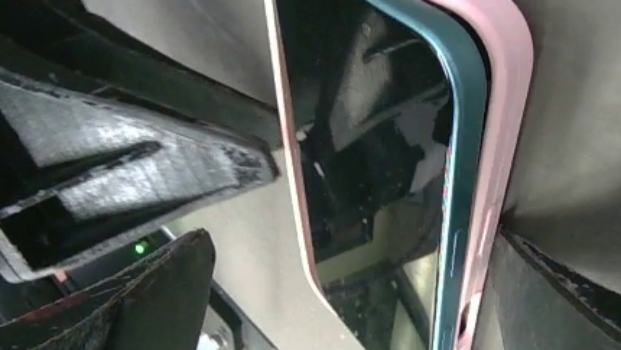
1. Teleop check — nudging the hand 20mm forward, would it still be short of the pink phone at (480, 5)?
No
2. Teleop check — nudging the hand 33mm forward, would it still be short of the blue phone at (387, 99)?
No
3. The phone case at (451, 44) is how far from the camera? Tell me briefly.
About 106mm from the camera.
4. am i left of the phone case at (451, 44)
Yes
5. Left or right: which way must the jaws travel to line up with the pink phone at (480, 5)? Tell me briefly.
I'm going with right.
